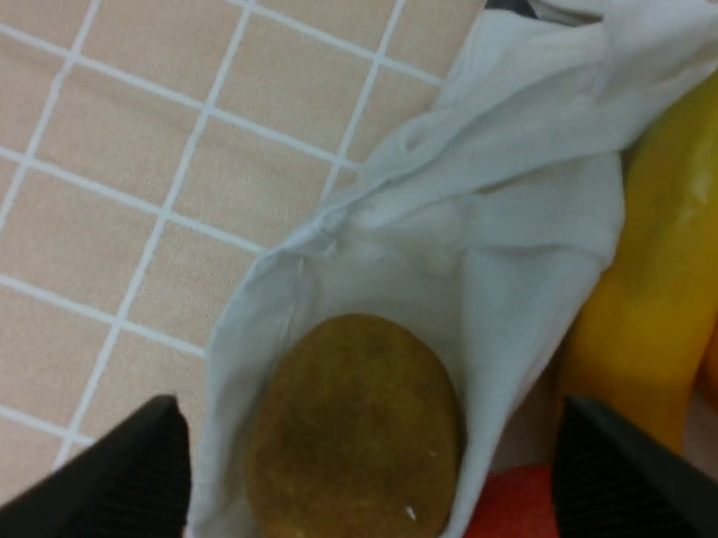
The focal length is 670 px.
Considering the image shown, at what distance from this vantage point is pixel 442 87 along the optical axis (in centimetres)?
23.3

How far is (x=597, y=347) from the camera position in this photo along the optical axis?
17.1 centimetres

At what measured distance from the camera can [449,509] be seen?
5.63 inches

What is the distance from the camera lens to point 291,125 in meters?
0.228

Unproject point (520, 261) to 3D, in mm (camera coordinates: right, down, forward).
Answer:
(40, -2, 167)

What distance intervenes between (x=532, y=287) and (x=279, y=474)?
0.073m

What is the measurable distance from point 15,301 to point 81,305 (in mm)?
21

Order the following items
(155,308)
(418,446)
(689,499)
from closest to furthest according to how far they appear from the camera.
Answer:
(689,499) < (418,446) < (155,308)

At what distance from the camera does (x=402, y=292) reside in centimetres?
19.9

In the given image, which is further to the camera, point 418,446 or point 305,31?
point 305,31

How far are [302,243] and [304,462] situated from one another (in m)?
0.079

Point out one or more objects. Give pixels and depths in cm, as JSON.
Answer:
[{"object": "kiwi", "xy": [357, 430], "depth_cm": 13.8}, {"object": "red fruit", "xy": [514, 504], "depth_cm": 15.5}, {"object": "yellow fruit", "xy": [679, 253], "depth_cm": 16.0}]

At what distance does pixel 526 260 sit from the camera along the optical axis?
0.166m

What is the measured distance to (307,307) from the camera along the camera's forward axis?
0.203 metres

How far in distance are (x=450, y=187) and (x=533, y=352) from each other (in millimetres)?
53

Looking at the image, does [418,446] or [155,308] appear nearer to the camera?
[418,446]

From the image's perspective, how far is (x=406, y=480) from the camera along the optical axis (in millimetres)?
136

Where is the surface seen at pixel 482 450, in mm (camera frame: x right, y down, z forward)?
(27, 40, 147)
